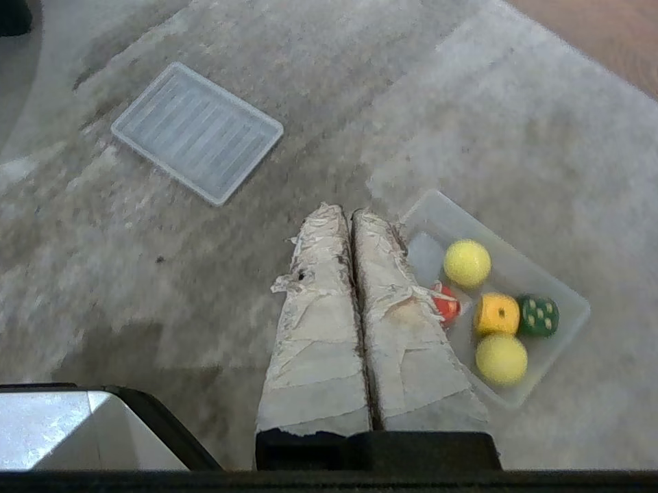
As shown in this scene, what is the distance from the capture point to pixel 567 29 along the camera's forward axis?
32.58 inches

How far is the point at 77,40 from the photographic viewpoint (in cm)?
86.5

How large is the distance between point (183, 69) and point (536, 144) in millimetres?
647

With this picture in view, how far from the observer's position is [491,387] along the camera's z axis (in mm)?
613

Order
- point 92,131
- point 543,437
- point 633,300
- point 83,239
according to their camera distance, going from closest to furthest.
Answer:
point 543,437 → point 633,300 → point 83,239 → point 92,131

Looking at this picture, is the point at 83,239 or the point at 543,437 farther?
the point at 83,239

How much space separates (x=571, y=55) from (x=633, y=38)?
0.396 feet

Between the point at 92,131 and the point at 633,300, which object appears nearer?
the point at 633,300

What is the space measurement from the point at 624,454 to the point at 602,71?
62.3 centimetres

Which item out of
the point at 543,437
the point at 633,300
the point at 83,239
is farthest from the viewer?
the point at 83,239

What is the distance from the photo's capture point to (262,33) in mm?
848

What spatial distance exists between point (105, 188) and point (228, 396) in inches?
16.48

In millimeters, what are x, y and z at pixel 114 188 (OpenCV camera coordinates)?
(-373, -101, 749)

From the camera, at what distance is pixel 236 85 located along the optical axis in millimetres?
809

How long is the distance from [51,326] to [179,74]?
50.1 centimetres

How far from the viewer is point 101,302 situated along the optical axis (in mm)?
685

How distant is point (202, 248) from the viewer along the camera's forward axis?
707 mm

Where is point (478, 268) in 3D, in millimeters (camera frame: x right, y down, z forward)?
(207, 30, 622)

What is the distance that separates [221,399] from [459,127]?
584 millimetres

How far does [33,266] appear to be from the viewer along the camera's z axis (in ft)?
2.327

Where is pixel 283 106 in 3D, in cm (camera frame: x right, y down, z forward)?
(-8.3, -25.2, 79.0)

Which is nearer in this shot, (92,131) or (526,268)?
(526,268)

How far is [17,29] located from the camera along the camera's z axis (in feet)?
2.819
